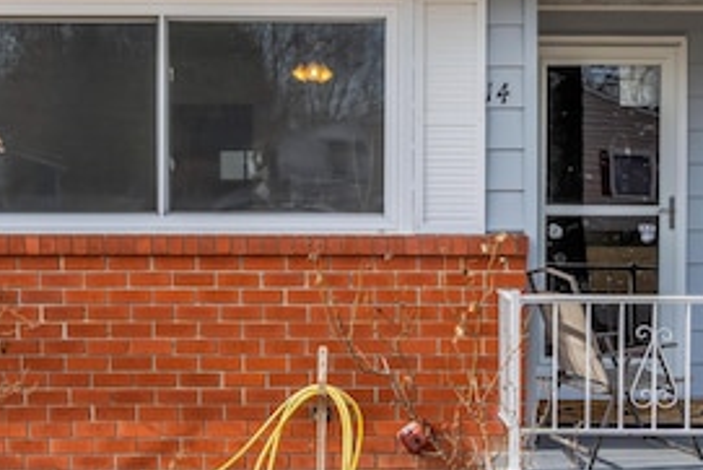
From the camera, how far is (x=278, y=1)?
440 cm

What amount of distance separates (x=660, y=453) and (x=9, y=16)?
339 cm

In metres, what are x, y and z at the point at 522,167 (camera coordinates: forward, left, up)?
(4.41, -0.76, 0.30)

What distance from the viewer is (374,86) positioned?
4421 mm

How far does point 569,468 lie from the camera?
407cm

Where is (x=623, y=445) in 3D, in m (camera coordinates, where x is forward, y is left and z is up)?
(4.54, -1.24, -0.95)

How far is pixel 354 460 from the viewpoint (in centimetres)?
427

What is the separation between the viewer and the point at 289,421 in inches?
173

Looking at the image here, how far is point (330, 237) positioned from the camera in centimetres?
430

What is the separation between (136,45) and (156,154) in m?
0.48

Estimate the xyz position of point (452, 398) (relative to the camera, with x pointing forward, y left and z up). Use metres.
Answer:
(4.35, -0.44, -0.70)

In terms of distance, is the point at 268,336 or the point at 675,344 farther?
the point at 675,344

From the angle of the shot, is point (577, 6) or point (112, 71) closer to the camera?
point (112, 71)

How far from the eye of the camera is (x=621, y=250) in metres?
5.67

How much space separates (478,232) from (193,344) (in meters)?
1.30

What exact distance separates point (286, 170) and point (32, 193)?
109 cm

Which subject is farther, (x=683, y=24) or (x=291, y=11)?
(x=683, y=24)

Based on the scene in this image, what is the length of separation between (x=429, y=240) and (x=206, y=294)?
969 millimetres

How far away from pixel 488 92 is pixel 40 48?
1.94 meters

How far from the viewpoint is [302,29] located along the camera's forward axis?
4.43 metres

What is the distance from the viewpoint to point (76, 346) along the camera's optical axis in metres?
4.41
